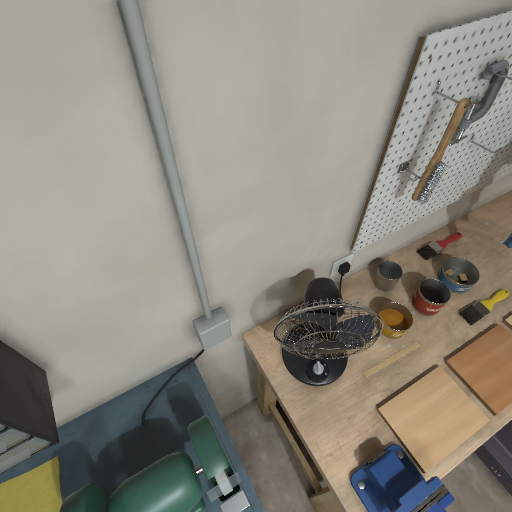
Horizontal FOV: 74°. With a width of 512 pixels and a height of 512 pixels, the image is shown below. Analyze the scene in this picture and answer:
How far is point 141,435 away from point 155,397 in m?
0.101

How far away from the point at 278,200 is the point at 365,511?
2.608 feet

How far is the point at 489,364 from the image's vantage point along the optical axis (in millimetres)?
1049

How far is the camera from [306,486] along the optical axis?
1.607m

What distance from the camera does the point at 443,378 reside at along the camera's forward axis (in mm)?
1024

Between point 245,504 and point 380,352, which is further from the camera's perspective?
point 380,352

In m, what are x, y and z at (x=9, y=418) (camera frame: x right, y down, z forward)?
(-0.385, 0.254, 0.532)

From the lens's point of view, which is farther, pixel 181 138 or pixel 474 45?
pixel 474 45

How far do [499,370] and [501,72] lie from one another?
83.1cm

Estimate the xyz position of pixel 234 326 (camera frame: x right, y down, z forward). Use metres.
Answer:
(-0.068, 0.224, 1.080)

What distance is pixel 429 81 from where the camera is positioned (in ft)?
2.244

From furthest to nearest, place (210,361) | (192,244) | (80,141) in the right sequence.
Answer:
1. (210,361)
2. (192,244)
3. (80,141)

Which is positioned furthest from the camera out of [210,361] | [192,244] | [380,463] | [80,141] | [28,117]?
[210,361]

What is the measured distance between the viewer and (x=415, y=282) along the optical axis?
1.254 m

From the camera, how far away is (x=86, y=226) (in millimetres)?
542

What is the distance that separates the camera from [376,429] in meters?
0.958

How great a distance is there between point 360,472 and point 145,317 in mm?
680

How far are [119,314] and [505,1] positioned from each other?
3.311 feet

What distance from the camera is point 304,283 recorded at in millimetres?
1122

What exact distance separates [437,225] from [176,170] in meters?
1.218

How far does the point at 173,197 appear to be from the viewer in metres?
0.569

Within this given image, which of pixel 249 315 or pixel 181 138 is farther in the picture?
pixel 249 315

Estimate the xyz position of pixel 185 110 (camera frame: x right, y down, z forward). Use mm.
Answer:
(-101, -209, 490)
